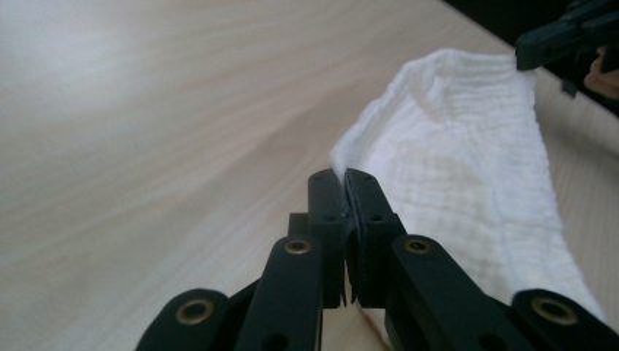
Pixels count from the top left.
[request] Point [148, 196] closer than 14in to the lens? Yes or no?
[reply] yes
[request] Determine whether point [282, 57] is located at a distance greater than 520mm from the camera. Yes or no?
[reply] no
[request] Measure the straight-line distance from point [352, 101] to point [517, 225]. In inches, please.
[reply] approx. 6.2in
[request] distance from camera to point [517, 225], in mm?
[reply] approx. 230mm
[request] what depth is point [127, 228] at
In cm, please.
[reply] approx. 15.3cm
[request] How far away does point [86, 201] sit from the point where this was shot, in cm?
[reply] approx. 15.4cm
